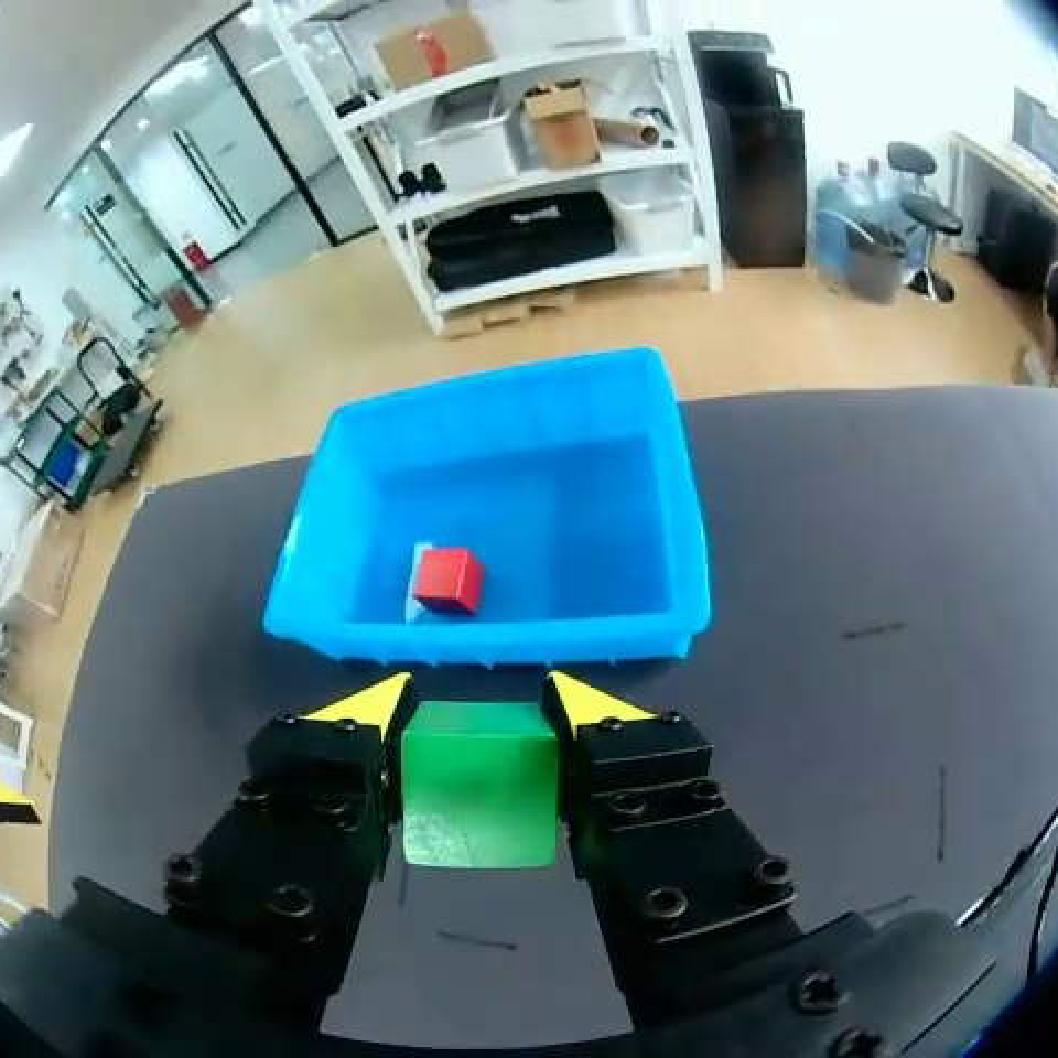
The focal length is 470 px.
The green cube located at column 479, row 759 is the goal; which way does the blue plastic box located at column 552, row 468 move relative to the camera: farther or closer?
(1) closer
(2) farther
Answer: (1)
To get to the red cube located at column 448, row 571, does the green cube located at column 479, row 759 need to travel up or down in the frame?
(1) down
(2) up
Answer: (2)
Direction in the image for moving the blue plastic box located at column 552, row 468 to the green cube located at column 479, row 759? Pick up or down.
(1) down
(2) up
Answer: (1)
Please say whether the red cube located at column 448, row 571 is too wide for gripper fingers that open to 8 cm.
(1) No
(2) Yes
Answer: (1)
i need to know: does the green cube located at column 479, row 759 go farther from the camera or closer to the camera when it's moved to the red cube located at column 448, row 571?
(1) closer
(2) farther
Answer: (2)
